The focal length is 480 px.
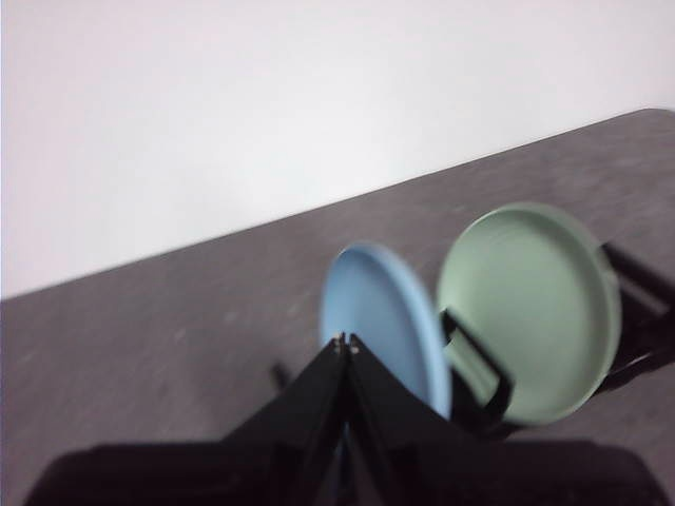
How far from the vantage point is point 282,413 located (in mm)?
88

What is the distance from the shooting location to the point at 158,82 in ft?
2.084

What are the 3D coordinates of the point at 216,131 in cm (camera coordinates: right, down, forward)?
(-18.6, -17.7, 69.3)

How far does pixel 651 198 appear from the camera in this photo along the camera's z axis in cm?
71.2

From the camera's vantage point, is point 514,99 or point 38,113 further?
point 514,99

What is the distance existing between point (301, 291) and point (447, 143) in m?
0.395

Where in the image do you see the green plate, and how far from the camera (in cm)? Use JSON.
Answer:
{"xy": [527, 306], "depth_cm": 47.3}

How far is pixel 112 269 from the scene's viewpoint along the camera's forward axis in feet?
2.439

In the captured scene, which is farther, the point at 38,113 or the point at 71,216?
the point at 71,216

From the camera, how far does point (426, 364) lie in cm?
33.3

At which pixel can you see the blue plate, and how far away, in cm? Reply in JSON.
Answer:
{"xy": [386, 323], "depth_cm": 41.4}

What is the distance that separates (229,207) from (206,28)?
257mm

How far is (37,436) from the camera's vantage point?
51.0 centimetres

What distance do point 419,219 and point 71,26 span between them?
522mm

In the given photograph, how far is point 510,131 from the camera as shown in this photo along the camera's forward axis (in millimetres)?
883

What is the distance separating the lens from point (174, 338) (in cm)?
60.7

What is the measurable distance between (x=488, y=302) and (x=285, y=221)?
0.403 m

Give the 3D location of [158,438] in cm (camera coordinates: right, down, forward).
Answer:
(-19.2, 19.0, 49.5)
